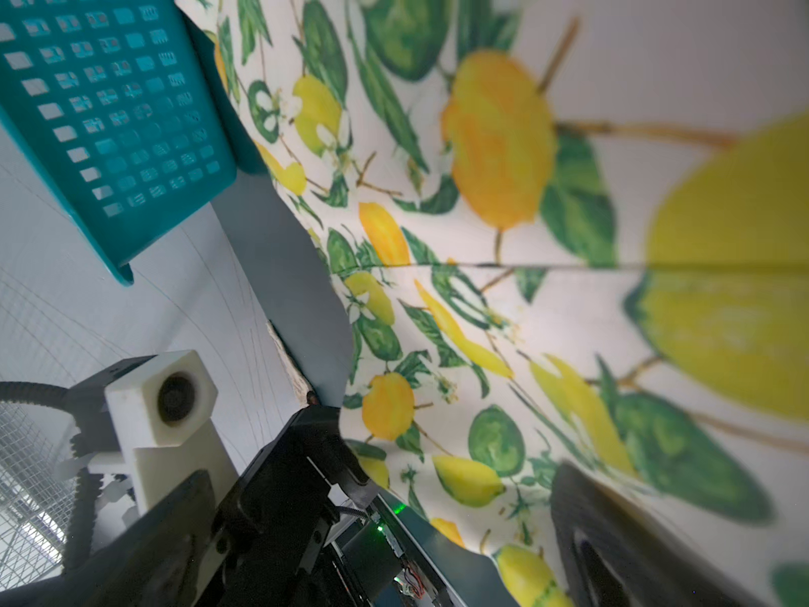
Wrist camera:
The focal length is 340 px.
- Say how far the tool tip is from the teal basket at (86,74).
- My estimate: 0.24 m.
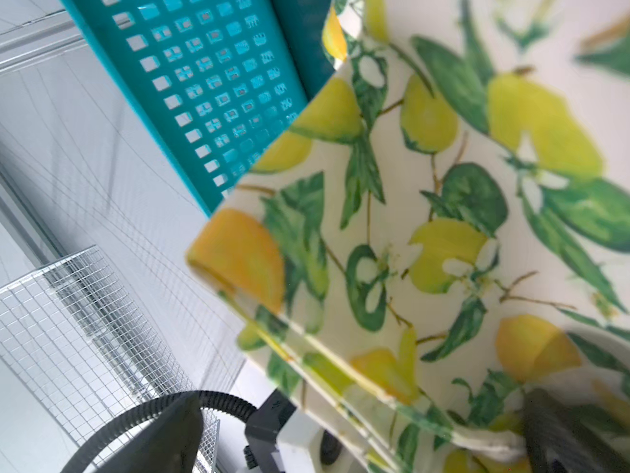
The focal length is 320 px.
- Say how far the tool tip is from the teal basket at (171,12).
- My estimate: 0.22 m.
